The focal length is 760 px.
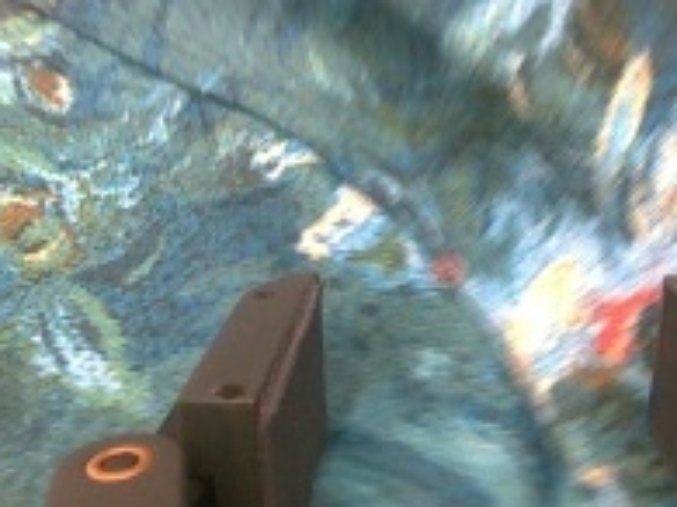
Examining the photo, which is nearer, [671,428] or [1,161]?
[671,428]

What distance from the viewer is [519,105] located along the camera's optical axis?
0.143m

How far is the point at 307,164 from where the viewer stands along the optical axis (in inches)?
5.41

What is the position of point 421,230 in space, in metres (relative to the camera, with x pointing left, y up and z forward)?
(-0.014, 0.004, 0.127)

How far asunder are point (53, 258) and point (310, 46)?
0.212 ft

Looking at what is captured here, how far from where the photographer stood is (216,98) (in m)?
0.148

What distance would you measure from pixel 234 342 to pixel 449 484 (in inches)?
1.36

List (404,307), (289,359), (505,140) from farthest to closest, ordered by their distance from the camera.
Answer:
(505,140) > (404,307) > (289,359)

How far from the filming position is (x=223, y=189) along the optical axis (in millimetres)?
135

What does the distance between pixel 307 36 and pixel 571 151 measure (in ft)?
0.191

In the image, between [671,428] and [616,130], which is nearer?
[671,428]

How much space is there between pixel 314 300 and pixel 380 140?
0.043 metres

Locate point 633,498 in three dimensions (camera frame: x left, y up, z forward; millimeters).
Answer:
(-39, -32, 94)

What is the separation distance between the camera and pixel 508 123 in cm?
14.1

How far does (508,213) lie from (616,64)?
45mm

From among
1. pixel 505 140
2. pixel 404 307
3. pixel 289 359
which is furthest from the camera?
pixel 505 140

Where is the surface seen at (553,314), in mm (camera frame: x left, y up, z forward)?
(-34, -9, 115)

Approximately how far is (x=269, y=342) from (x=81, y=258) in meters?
0.050

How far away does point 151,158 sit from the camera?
0.139 m

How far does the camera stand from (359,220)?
5.10 inches

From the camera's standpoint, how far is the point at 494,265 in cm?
12.2

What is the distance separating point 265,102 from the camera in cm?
14.7
